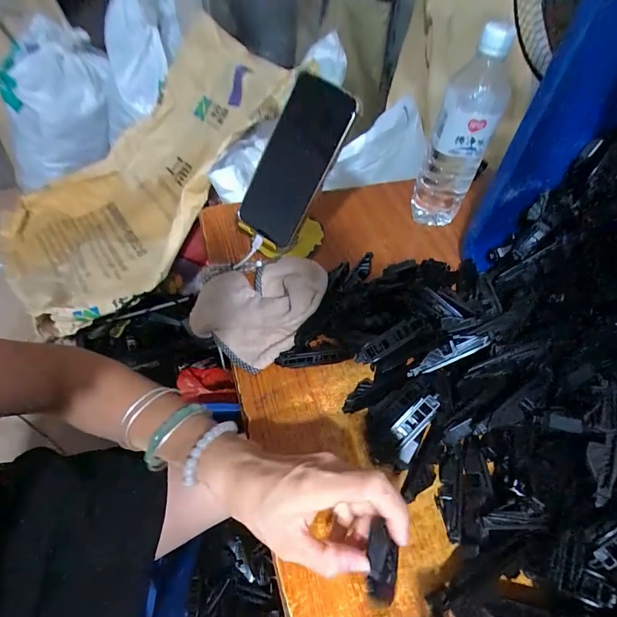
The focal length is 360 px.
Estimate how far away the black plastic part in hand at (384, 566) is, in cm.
23.5
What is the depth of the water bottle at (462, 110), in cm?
44.3
